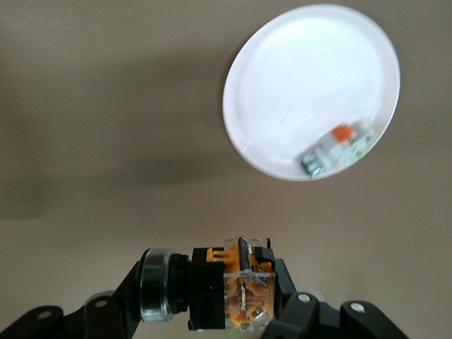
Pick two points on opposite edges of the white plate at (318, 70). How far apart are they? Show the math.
Physical span ≈ 19.0 cm
Edge pixels: (238, 151), (384, 33)
Span in the image = sqrt((384 - 238)^2 + (151 - 33)^2) = 188 px
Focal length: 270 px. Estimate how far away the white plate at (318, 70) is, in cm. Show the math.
Distance from the camera = focal length * physical span / span in the image = 270 * 19.0 / 188 = 27.3 cm
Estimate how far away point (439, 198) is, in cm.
36.5
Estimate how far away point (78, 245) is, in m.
0.431
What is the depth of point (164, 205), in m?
0.387
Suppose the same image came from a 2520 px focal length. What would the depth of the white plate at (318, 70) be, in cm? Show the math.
Distance from the camera = focal length * physical span / span in the image = 2520 * 19.0 / 188 = 254.7 cm
